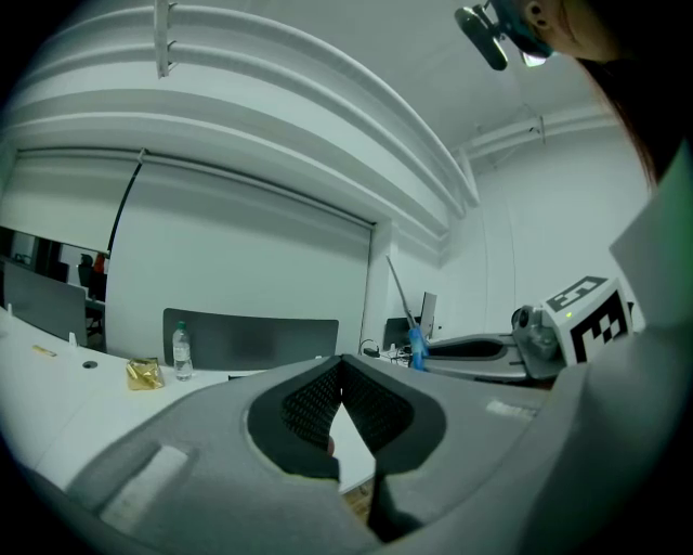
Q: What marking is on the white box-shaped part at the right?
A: It has black-and-white square marker patterns on its faces.
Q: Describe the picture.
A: A fisheye view past a grey gripper with black textured fingers shows a white desk with a plastic bottle and a crumpled gold packet, a second gripper holding a blue-handled tool, and part of a person wearing a headset at the upper right.
Q: From this vantage point, how far off is the point located at (416, 341)?
A: 14.5 cm
Q: Can you tell how far point (430, 365) is from the camera?
A: 12.4 cm
Q: Depth estimate for point (376, 304), please.
A: 127.3 cm
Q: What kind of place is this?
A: It looks like an office or lab room with white desks and grey dividers.
